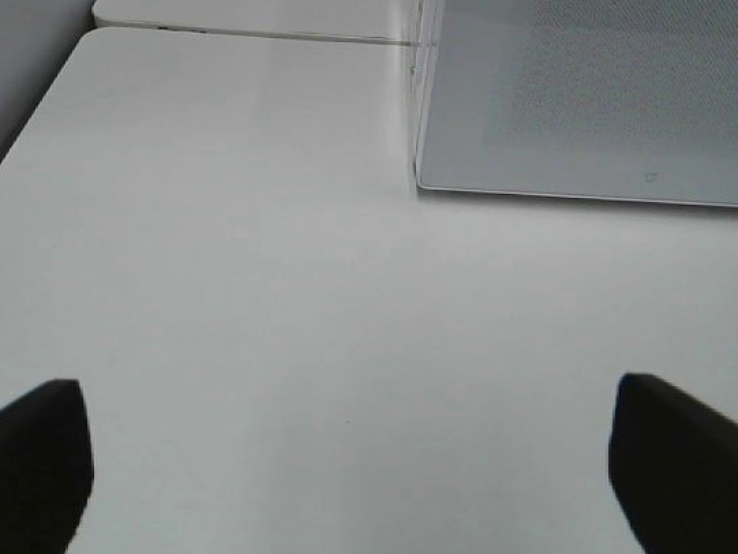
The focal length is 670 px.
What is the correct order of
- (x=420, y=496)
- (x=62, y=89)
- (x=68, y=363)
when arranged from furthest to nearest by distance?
(x=62, y=89)
(x=68, y=363)
(x=420, y=496)

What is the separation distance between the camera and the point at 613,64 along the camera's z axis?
441 millimetres

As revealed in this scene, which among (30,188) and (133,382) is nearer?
(133,382)

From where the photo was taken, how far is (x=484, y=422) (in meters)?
0.406

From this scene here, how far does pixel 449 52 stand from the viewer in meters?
0.435

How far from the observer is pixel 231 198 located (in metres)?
0.529

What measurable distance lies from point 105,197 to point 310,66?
0.245m

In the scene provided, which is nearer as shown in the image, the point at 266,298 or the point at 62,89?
the point at 266,298

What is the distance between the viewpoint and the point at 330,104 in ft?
2.012

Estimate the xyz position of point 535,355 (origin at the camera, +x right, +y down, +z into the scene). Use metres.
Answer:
(0.107, 0.050, 0.437)

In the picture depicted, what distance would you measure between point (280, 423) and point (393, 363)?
8.1cm

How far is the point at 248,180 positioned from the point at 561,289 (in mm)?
257

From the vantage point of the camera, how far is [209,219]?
1.681 ft

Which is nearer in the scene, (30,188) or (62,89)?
(30,188)

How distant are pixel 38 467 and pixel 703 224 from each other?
520 mm

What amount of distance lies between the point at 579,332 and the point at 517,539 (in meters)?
0.147

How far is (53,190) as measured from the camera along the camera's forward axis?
530 millimetres

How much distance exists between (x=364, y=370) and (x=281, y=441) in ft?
0.226

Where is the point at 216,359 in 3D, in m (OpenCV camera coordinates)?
(-0.097, 0.053, 0.430)

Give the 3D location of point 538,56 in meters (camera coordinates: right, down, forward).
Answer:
(0.110, -0.143, 0.436)

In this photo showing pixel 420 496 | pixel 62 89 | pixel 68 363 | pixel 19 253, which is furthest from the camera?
pixel 62 89

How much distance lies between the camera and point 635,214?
52.5 centimetres

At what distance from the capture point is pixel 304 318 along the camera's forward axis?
0.453 metres
